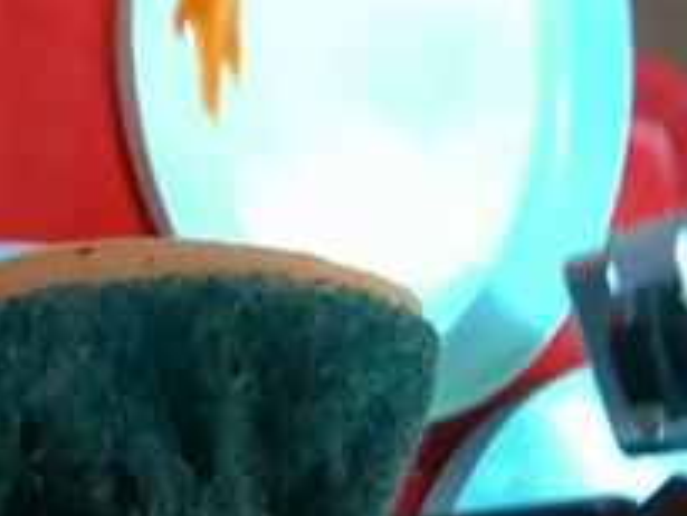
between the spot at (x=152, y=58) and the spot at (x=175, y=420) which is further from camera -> the spot at (x=152, y=58)
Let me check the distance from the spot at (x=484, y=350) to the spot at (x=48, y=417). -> roughly 244 millimeters
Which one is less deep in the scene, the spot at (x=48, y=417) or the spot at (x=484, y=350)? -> the spot at (x=48, y=417)
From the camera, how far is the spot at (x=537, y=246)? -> roughly 337 millimeters
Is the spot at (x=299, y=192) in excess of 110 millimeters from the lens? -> yes
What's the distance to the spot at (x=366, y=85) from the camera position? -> roughly 305 millimeters
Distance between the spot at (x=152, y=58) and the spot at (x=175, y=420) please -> roughly 175 millimeters
